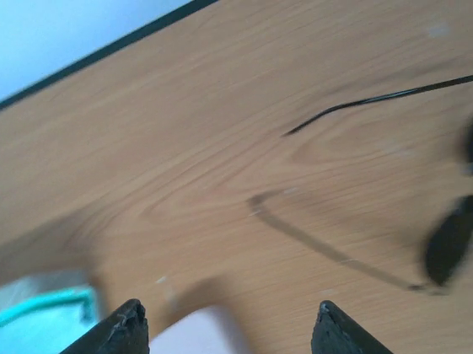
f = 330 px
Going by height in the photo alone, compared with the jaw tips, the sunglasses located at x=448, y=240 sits higher.
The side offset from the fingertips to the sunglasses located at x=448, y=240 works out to 15.5cm to the right.
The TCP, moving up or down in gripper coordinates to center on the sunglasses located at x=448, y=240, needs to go 5.9cm down.
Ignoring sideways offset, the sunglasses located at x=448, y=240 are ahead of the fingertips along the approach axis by 12.4cm.
